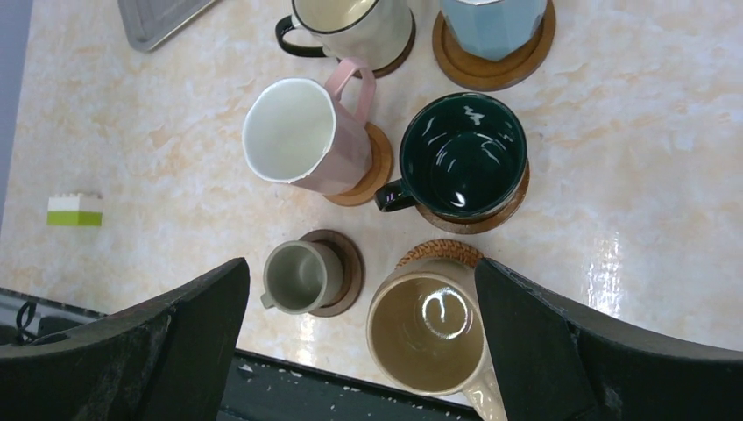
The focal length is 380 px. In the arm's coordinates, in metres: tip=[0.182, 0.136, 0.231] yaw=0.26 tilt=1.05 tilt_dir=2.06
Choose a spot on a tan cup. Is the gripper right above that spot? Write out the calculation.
Tan cup: pixel (427, 342)
Where the gripper would land: (431, 266)
Offset right in the image ≈ -0.016 m
Offset up in the image ≈ -0.063 m
Image right, in the arm's axes = (cos(yaw), sin(yaw)) = (cos(0.26), sin(0.26)) = (0.966, 0.257)
Image up, in the arm's axes = (-sin(yaw), cos(yaw)) = (-0.257, 0.966)
Move = offset right × image right + offset up × image up = -0.016 × (0.966, 0.257) + (-0.063) × (-0.257, 0.966) = (0.001, -0.065) m
New position = tip + move = (0.182, 0.136) + (0.001, -0.065) = (0.183, 0.071) m
Length of the move = √(0.001² + (-0.065)²) = 0.065 m
Lined up (within 0.02 m)? 0.065 ≥ 0.02, so no
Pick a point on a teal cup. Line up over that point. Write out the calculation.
Teal cup: pixel (463, 148)
Where the gripper would land: (431, 266)
Offset right in the image ≈ 0.016 m
Offset up in the image ≈ 0.104 m
Image right, in the arm's axes = (cos(yaw), sin(yaw)) = (cos(0.26), sin(0.26)) = (0.966, 0.257)
Image up, in the arm's axes = (-sin(yaw), cos(yaw)) = (-0.257, 0.966)
Move = offset right × image right + offset up × image up = 0.016 × (0.966, 0.257) + 0.104 × (-0.257, 0.966) = (-0.011, 0.105) m
New position = tip + move = (0.182, 0.136) + (-0.011, 0.105) = (0.171, 0.241) m
Length of the move = √((-0.011)² + 0.105²) = 0.106 m
Lined up already (within 0.02 m)? 0.106 ≥ 0.02, so no
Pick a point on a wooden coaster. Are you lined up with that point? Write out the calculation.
Wooden coaster: pixel (478, 74)
Where the gripper would land: (431, 266)
Offset right in the image ≈ 0.031 m
Offset up in the image ≈ 0.176 m
Image right, in the arm's axes = (cos(yaw), sin(yaw)) = (cos(0.26), sin(0.26)) = (0.966, 0.257)
Image up, in the arm's axes = (-sin(yaw), cos(yaw)) = (-0.257, 0.966)
Move = offset right × image right + offset up × image up = 0.031 × (0.966, 0.257) + 0.176 × (-0.257, 0.966) = (-0.015, 0.178) m
New position = tip + move = (0.182, 0.136) + (-0.015, 0.178) = (0.167, 0.314) m
Length of the move = √((-0.015)² + 0.178²) = 0.179 m
Lined up (within 0.02 m)? 0.179 ≥ 0.02, so no
